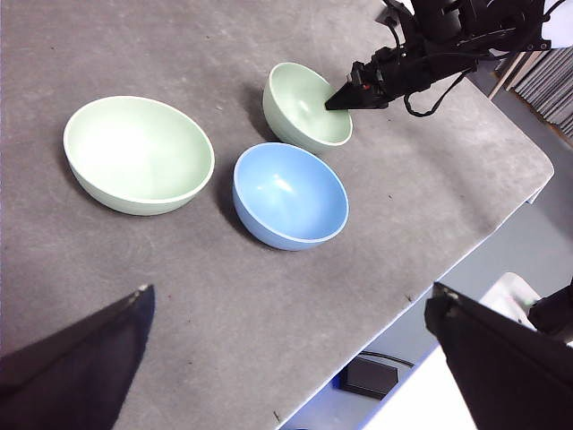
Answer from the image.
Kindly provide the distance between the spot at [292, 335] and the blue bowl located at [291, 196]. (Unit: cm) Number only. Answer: 17.1
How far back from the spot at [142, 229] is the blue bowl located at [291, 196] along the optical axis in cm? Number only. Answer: 9.2
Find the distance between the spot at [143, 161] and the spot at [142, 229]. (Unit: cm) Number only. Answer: 8.2
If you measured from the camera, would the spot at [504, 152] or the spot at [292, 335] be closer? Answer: spot at [292, 335]
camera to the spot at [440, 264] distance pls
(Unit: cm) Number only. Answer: 55.7
